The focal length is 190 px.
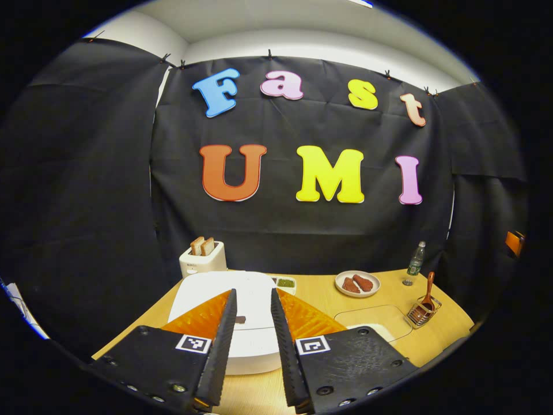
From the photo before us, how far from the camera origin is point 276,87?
75.5 centimetres

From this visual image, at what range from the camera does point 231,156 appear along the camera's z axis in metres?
0.803

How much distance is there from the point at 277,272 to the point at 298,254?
149 mm

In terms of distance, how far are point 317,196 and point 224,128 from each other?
579mm

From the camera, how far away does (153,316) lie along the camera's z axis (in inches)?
14.05

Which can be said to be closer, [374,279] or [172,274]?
[374,279]

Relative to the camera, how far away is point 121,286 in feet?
1.742

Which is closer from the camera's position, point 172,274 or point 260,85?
point 260,85

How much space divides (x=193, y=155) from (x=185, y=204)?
268mm

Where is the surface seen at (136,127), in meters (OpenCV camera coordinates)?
(-0.633, -0.425, 0.581)

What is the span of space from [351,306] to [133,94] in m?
1.358

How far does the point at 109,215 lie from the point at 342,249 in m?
1.083

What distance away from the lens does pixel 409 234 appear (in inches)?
33.25

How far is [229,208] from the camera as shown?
0.818 metres

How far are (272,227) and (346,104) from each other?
0.830 metres

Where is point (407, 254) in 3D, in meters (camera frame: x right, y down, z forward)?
(0.795, 0.311, 0.863)

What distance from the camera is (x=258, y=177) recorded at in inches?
32.35

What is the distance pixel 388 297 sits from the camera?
20.86 inches

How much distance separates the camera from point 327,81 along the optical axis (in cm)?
74.9

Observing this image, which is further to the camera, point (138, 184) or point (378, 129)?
point (378, 129)

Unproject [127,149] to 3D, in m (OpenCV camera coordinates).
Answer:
(-0.645, -0.295, 0.565)
